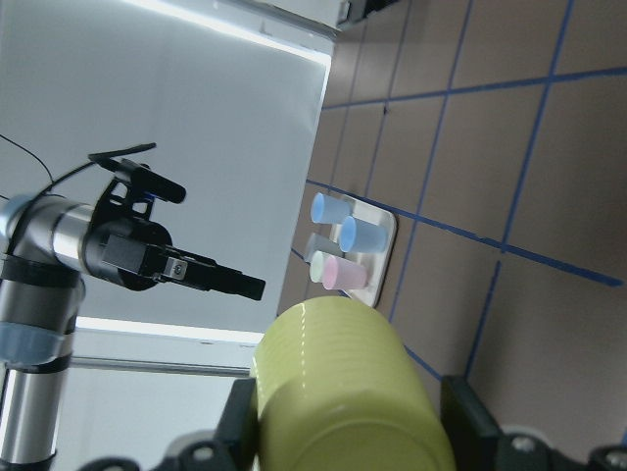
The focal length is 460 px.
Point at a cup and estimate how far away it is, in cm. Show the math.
Pixel: (360, 235)
Edges: (340, 233), (387, 237)
Apparent size = √((387 - 340)² + (237 - 233)²) = 47 px
True size ≈ 10.3 cm
Depth = focal length · true size / apparent size = 460 · 10.3 / 47 = 100.8 cm
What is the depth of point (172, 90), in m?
2.271
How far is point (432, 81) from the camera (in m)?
0.905
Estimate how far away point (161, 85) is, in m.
2.250
